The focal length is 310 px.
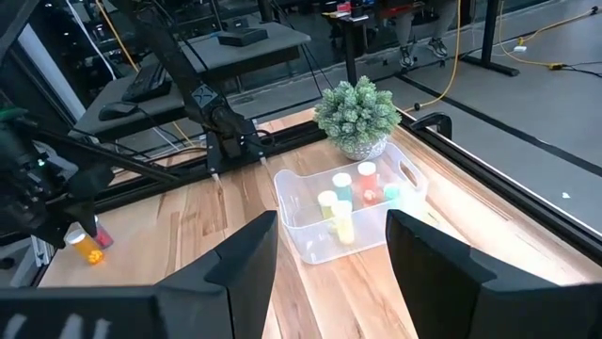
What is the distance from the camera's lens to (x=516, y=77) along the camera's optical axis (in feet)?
8.600

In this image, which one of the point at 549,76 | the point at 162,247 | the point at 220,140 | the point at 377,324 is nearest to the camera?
the point at 377,324

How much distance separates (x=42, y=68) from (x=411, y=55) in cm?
348.4

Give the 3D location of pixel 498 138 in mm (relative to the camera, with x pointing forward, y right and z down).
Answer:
(1959, 1232, -192)

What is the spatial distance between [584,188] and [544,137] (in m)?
0.485

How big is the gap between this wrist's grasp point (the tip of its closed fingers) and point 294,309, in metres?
0.298

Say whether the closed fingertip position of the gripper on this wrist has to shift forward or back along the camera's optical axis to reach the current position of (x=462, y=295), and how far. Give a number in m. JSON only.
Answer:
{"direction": "back", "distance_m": 0.047}

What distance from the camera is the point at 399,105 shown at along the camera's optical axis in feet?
8.536

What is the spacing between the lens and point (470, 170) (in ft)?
1.634

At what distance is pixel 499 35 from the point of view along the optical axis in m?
3.414

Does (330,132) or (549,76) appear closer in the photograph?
(330,132)

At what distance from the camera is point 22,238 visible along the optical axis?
1.933 ft

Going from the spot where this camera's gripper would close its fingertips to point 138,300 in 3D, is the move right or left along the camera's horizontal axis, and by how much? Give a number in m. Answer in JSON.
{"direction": "left", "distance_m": 0.030}

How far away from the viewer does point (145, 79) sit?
110.8 cm

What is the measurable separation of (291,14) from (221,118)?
10.163 feet

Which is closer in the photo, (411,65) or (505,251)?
(505,251)

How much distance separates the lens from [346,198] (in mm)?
456

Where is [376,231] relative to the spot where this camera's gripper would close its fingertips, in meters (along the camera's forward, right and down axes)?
(0.293, 0.080, 0.064)

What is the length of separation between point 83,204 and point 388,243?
50.4cm

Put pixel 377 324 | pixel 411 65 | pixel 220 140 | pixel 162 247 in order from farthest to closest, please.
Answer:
1. pixel 411 65
2. pixel 220 140
3. pixel 162 247
4. pixel 377 324

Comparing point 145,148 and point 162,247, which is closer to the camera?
point 162,247

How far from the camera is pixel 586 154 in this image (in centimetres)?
168.4

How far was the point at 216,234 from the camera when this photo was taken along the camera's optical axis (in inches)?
19.68

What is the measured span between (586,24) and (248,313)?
15.339 feet

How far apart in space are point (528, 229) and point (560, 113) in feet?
7.365

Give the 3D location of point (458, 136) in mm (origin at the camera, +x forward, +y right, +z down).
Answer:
(2074, 1030, -222)

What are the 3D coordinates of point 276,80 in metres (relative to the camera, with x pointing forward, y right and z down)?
(3.583, -0.373, -1.036)
